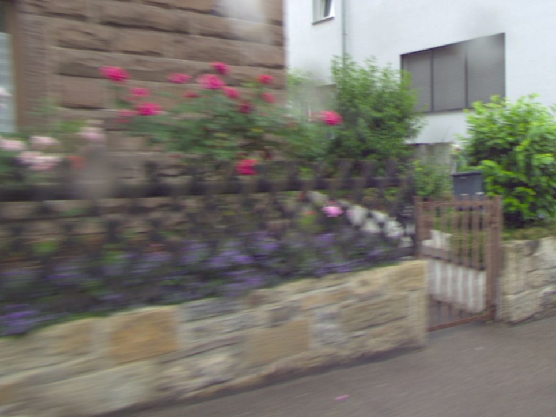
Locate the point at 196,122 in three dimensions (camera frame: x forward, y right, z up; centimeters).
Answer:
(433, -58, 60)

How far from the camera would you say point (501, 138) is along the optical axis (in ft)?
18.5

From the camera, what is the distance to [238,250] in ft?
11.9

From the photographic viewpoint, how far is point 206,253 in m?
3.56

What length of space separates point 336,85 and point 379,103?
716 millimetres

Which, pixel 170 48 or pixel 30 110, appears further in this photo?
pixel 170 48

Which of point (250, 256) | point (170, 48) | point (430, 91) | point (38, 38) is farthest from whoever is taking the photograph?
point (430, 91)

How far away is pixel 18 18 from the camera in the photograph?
4.92 m

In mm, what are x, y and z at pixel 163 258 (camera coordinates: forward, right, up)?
(3473, -636, -274)

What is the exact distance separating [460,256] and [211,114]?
294 centimetres

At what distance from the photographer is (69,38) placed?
4947 millimetres

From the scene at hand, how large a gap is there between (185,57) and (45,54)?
114cm

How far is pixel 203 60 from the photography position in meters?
5.52

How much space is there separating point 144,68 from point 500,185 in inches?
143

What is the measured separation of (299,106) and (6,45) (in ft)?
7.80

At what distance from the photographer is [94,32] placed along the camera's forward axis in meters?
5.04

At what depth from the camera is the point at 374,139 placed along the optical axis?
309 inches

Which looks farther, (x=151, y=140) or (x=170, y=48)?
(x=170, y=48)

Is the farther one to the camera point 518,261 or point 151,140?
point 518,261

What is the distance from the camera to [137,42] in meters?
5.24

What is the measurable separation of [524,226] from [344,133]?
287 centimetres

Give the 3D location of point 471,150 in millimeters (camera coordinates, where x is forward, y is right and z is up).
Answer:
(6011, 2124, 607)

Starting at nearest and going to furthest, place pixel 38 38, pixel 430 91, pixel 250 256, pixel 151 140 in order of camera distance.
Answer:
pixel 250 256
pixel 151 140
pixel 38 38
pixel 430 91
